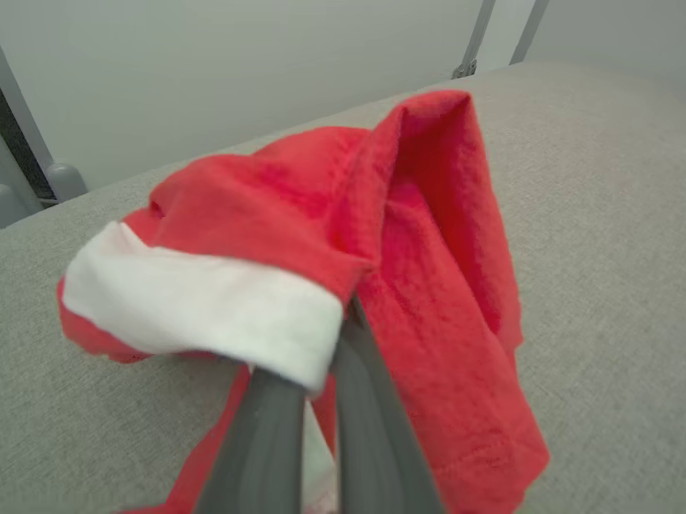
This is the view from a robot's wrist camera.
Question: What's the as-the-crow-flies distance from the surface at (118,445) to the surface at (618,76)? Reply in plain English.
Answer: I get 84.4 cm.

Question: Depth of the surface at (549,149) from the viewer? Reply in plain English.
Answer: Depth: 37.1 cm.

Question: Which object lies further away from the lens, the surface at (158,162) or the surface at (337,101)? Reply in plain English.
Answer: The surface at (337,101) lies farther out.

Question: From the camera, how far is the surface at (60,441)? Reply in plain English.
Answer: It's roughly 14.5 cm from the lens.

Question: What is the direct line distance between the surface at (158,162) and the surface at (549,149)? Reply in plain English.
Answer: Estimated: 55.3 cm.

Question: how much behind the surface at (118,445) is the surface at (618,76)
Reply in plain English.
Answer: Just about 46.5 cm.

